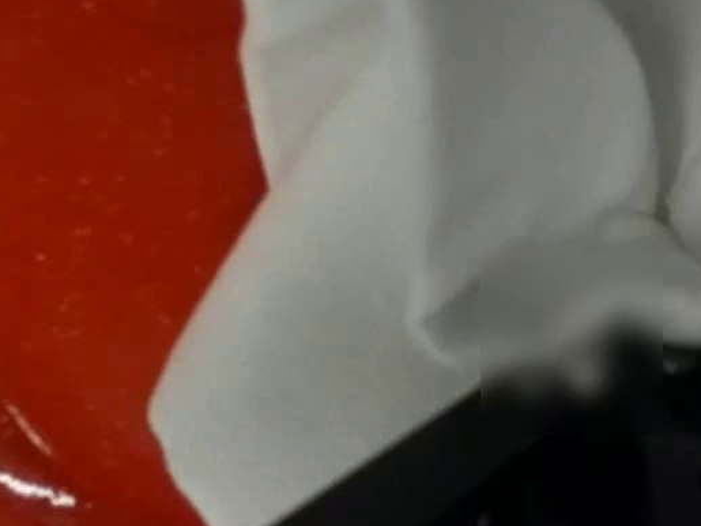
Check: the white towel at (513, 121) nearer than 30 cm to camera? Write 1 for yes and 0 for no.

1

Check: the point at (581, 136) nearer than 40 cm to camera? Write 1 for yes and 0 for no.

1

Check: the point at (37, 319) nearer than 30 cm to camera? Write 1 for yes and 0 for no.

1

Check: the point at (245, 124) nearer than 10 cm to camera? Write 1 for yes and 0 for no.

0

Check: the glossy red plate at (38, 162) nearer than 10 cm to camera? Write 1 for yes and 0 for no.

0

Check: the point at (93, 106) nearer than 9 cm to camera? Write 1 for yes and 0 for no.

0

